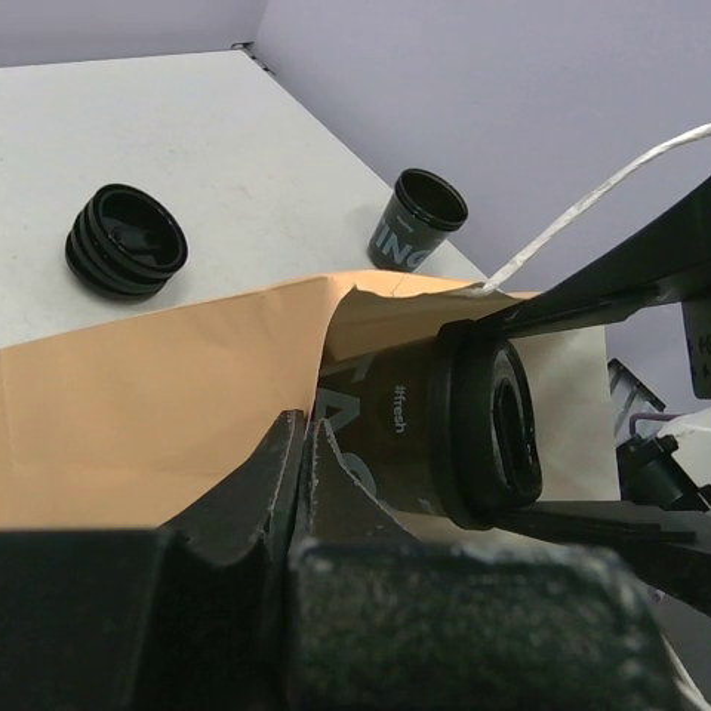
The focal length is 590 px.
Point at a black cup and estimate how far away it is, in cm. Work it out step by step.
Position in the image: (427, 208)
Edges: (383, 210), (444, 237)
Apparent span = sqrt((444 - 383)^2 + (237 - 210)^2) = 67 px
Actual span ≈ 7.6 cm
Distance = focal length * actual span / apparent span = 590 * 7.6 / 67 = 66.9 cm
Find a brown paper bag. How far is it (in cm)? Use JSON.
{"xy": [111, 422], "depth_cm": 22.7}
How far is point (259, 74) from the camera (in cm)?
86.6
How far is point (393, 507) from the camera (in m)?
0.25
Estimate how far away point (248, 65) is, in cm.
86.9
